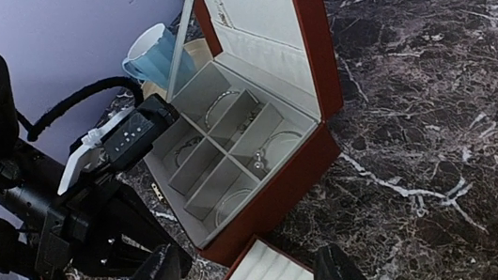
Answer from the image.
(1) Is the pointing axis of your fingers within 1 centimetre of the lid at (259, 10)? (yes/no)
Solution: no
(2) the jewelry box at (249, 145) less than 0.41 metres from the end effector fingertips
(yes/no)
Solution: yes
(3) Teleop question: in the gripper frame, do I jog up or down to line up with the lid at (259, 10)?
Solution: The gripper should go up.
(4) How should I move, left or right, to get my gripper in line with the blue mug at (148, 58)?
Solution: Left, no doubt.
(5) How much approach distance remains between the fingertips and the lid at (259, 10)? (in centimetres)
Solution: The lid at (259, 10) is 26.1 centimetres ahead.
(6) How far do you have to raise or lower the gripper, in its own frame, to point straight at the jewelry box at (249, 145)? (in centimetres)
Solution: Move 12.6 centimetres down.
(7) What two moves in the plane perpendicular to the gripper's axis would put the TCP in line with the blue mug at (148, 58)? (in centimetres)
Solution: Shift 15.2 centimetres left and 6.8 centimetres down.
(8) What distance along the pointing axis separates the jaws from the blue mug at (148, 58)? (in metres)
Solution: It's 0.398 metres.
